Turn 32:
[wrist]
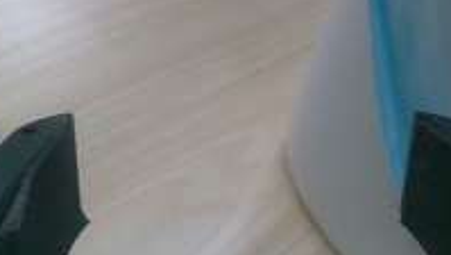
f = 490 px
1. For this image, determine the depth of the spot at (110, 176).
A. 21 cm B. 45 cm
A
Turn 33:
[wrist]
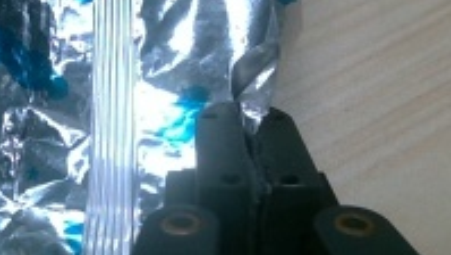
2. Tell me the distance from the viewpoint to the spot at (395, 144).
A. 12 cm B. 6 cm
A
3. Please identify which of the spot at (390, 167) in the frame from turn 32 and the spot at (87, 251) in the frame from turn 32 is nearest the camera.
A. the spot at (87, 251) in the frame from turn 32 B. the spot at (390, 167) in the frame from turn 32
B
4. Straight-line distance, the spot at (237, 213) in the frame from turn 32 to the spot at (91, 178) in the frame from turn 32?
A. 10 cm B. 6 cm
B
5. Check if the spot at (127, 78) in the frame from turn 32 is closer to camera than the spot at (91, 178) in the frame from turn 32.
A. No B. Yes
A
